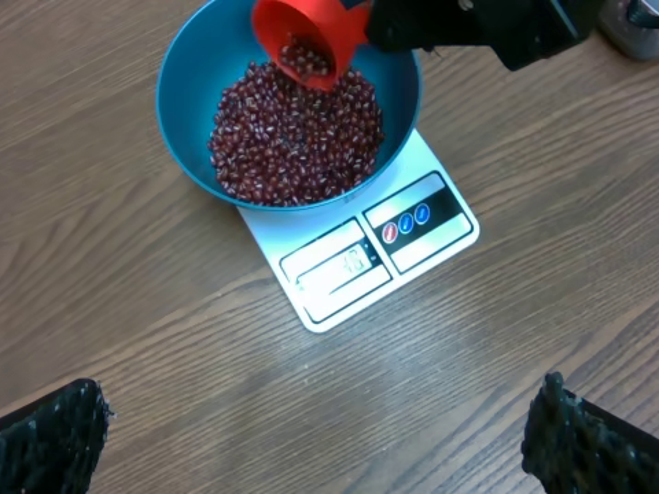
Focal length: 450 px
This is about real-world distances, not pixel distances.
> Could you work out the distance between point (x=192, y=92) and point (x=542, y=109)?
28.4 centimetres.
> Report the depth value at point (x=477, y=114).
37.9 centimetres.
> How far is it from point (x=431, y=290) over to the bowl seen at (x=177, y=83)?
23.5 centimetres.
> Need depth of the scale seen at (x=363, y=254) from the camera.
33.5 centimetres.
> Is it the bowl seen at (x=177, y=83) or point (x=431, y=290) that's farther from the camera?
Point (x=431, y=290).
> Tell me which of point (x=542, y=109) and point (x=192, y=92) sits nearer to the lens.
Point (x=192, y=92).
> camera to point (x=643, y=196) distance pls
35.5 centimetres.
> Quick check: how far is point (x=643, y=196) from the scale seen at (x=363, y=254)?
22.9 centimetres.
